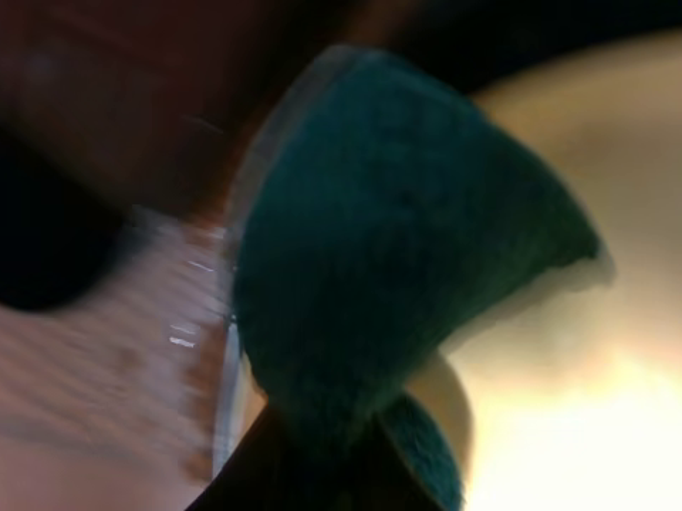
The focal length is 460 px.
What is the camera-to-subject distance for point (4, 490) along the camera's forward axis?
0.150 m

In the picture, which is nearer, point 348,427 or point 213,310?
point 348,427

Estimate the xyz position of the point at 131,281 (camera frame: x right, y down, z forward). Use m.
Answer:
(-0.060, 0.008, 0.129)

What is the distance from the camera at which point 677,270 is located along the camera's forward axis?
106 mm

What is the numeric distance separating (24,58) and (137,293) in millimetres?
70

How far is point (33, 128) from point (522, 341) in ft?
0.463

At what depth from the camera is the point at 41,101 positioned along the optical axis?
121 mm

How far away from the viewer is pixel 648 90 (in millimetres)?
98

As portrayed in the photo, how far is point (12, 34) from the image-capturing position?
0.118 m

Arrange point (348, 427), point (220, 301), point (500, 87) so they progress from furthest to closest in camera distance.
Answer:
point (220, 301) → point (500, 87) → point (348, 427)

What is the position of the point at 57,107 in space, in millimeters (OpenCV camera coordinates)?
(-77, -40, 121)

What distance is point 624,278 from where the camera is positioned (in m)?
0.109

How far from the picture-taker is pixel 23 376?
14.0cm

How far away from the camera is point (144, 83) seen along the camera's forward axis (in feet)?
0.383

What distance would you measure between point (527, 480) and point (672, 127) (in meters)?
0.090

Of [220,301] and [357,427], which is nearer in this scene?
[357,427]

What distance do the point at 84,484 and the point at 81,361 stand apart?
44 millimetres

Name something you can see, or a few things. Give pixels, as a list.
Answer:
- dark green sponge (399, 270)
